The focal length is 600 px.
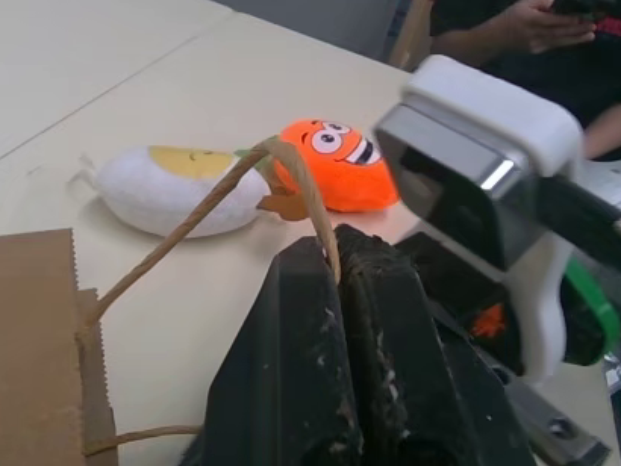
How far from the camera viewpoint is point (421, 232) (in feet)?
0.61

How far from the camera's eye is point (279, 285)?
7.5 cm

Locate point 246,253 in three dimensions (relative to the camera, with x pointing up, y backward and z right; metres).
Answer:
(-0.012, -0.359, -0.039)

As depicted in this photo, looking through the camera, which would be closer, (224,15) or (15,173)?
(15,173)

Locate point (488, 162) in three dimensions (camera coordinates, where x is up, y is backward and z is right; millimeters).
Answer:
(15, -131, 38)

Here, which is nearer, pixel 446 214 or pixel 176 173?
pixel 446 214

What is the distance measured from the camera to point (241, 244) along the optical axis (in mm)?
363

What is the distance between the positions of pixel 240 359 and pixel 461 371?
25 millimetres

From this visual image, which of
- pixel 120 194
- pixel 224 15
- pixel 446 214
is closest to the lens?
pixel 446 214

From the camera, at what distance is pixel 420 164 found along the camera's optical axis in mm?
145

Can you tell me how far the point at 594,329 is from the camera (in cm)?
19.2

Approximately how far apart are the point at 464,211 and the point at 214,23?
0.60 m

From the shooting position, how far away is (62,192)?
1.164 ft

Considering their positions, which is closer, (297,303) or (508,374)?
(297,303)

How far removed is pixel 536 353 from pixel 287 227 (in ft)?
0.76

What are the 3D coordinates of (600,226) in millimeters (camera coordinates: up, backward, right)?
(1, -127, 60)

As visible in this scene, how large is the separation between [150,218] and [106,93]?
0.19m

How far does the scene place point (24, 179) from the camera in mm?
354

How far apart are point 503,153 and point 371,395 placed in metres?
0.08

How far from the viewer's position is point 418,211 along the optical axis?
6.51 inches

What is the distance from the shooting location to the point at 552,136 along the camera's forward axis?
0.13m

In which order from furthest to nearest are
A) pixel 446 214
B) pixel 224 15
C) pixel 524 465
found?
pixel 224 15, pixel 446 214, pixel 524 465

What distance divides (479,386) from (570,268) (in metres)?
0.14
